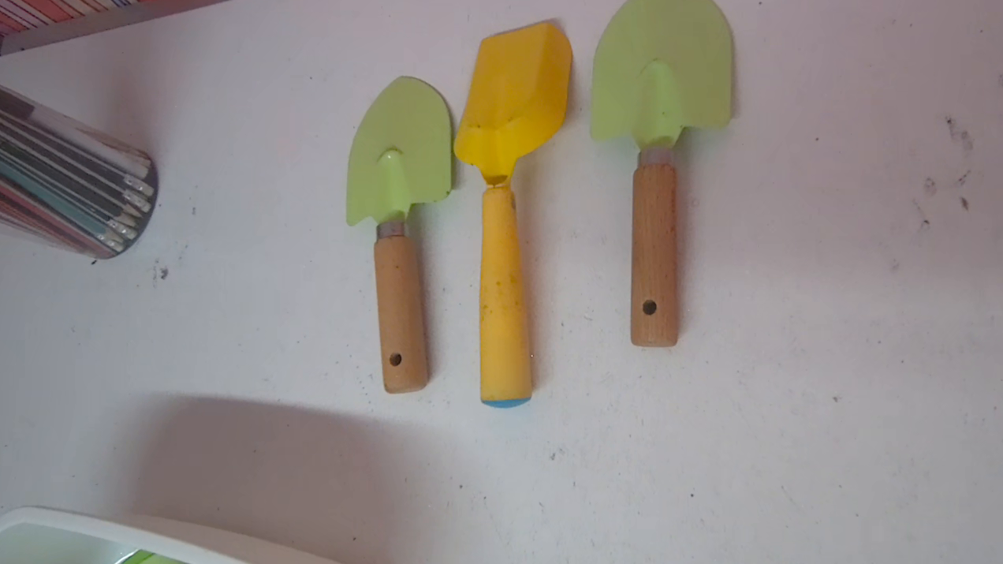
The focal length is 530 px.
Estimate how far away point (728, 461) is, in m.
0.239
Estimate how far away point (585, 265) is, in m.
0.279
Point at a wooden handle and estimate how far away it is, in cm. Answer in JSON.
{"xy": [655, 181], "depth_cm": 25.0}
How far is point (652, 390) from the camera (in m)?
0.256
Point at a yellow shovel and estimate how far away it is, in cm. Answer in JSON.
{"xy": [519, 89], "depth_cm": 28.4}
